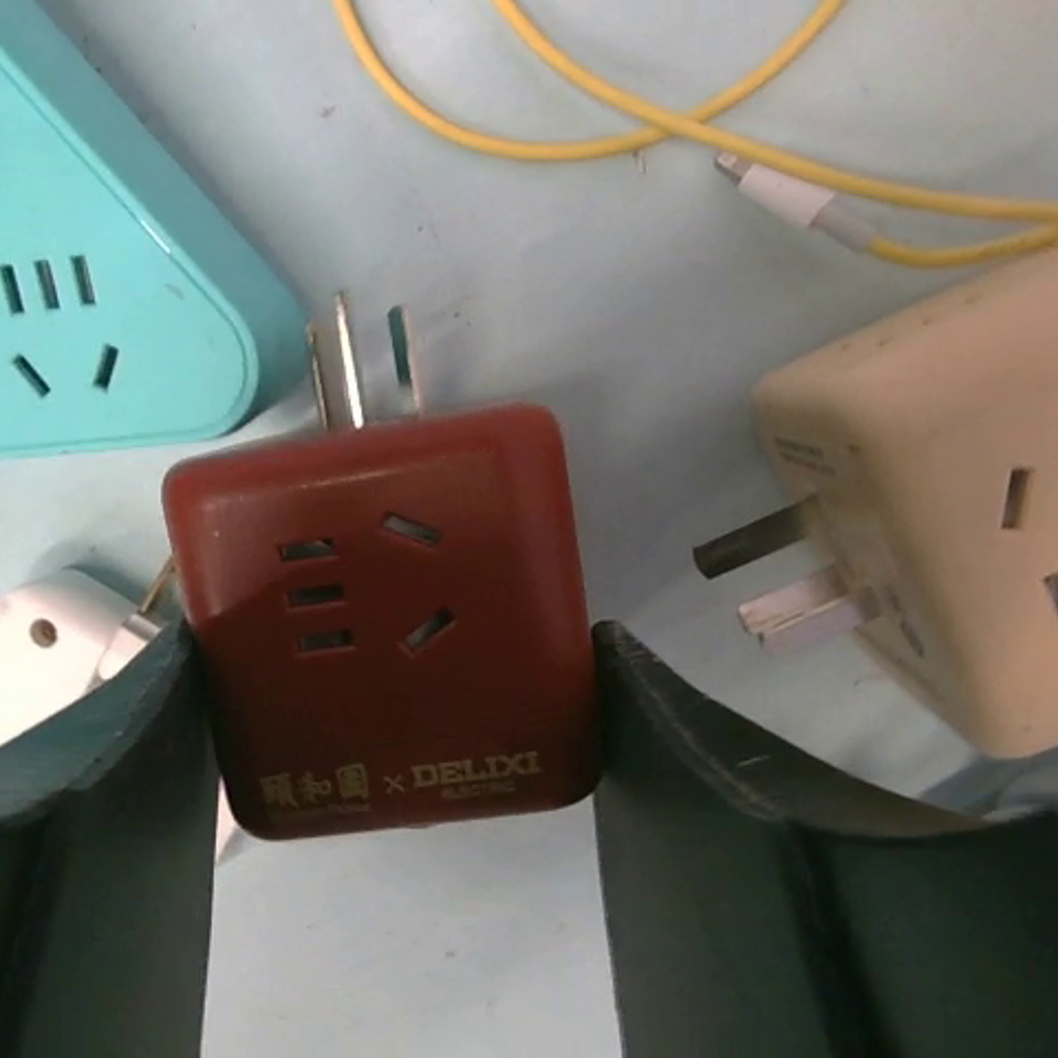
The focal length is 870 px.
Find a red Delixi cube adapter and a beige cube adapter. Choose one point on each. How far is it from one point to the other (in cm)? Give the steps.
Red Delixi cube adapter: pixel (382, 574), depth ≈ 11.3 cm
Beige cube adapter: pixel (942, 441), depth ≈ 10.4 cm
Gap across the image ≈ 7.0 cm
Depth gap = 11.3 − 10.4 = 0.9 cm
Distance = √(gap across the image² + depth gap²) = √(7.0² + 0.9²) = 7.1 cm
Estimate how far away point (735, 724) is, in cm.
9.5
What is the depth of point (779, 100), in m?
0.150
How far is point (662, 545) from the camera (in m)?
0.166
